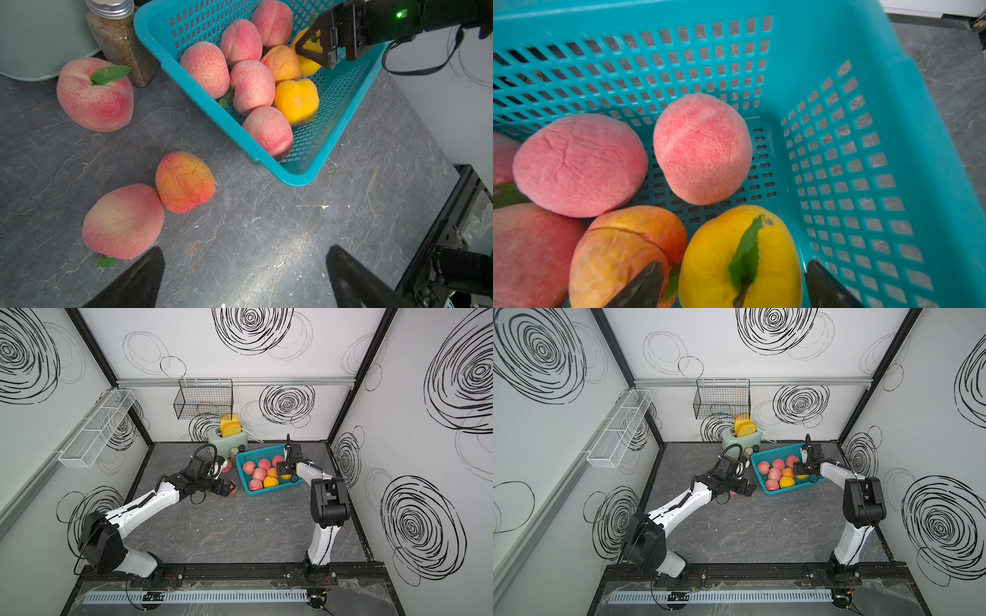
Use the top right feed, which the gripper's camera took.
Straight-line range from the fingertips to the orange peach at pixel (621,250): 65 mm.
